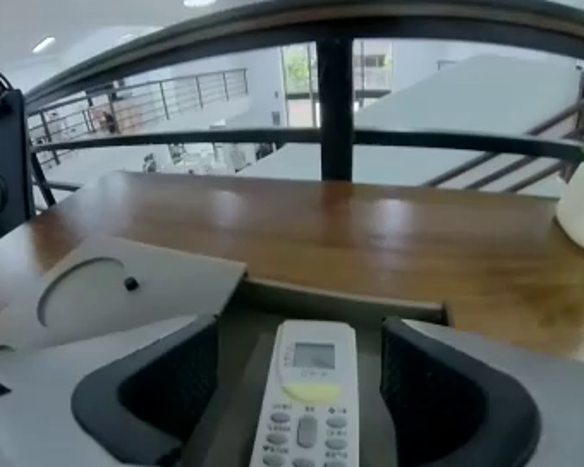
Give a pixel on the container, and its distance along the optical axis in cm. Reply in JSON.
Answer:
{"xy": [418, 309], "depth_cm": 16.1}

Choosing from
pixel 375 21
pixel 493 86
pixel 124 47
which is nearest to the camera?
pixel 375 21

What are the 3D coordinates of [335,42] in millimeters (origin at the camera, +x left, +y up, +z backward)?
(-70, 296, -335)

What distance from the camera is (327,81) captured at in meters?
0.38

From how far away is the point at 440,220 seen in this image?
29.3cm

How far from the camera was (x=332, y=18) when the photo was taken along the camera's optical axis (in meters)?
0.30

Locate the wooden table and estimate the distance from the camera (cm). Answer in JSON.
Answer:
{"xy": [428, 236], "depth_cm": 27.3}

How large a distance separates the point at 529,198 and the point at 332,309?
0.37 m

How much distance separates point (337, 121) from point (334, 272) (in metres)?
0.28

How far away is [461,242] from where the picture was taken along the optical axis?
0.26 metres

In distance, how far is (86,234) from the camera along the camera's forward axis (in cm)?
34.9

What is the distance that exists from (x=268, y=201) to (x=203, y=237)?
0.11 m

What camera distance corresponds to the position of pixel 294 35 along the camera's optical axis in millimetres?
341

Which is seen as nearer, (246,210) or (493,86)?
(246,210)

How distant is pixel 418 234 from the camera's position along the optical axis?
10.93 inches

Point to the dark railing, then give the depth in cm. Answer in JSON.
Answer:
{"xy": [334, 97], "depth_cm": 38.8}

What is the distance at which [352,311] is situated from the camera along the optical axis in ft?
0.58

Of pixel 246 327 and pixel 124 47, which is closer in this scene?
pixel 246 327

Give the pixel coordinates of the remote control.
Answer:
(299, 442)

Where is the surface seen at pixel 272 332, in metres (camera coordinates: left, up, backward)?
(0.015, -0.078, -0.203)

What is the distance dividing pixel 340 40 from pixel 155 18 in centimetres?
617.1
